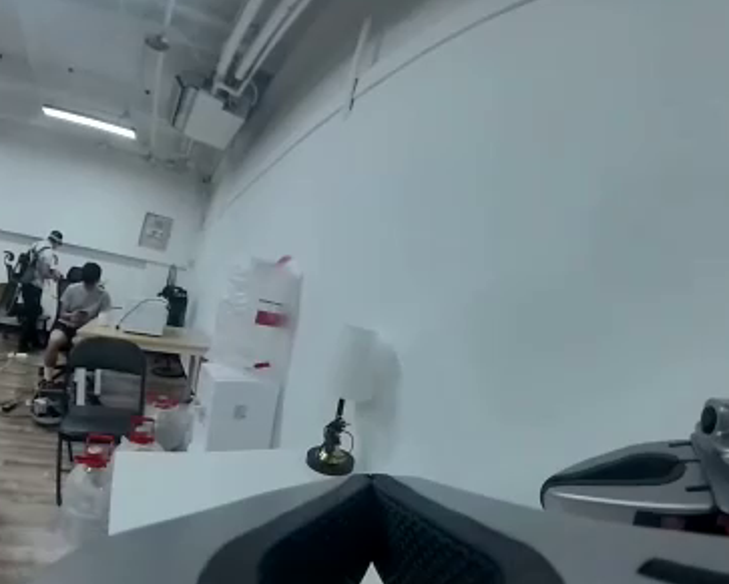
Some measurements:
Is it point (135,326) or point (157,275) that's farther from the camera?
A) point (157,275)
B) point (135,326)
A
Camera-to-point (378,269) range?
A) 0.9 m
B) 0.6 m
A
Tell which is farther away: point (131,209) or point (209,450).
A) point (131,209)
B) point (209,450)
A
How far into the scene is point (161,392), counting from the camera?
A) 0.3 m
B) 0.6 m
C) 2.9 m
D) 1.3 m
C
